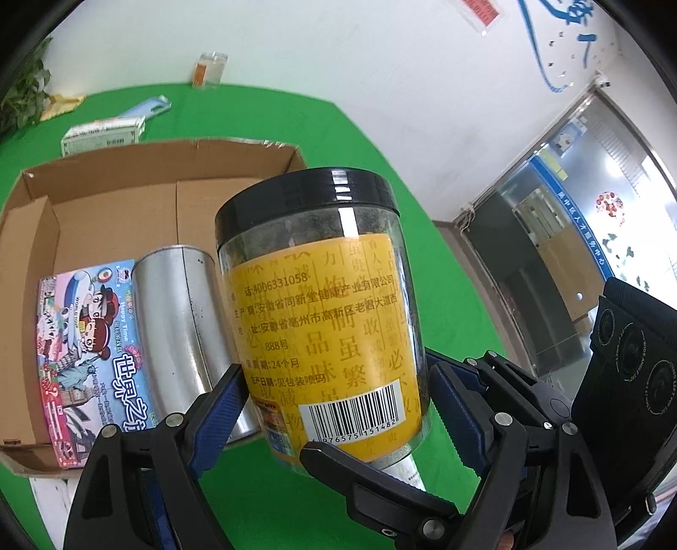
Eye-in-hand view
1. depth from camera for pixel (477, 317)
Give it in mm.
About 572 mm
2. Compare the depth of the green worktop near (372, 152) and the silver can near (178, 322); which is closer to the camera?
The silver can
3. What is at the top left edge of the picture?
A plant with green leaves
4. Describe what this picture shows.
A black gripper holds a clear jar with a yellow label and a black lid, with an open cardboard box holding a metal can and a colourful cartoon box behind it.
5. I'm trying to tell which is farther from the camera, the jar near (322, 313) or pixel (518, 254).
Pixel (518, 254)
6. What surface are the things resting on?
They are on a table with a green top.
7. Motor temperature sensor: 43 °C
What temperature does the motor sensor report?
43 °C
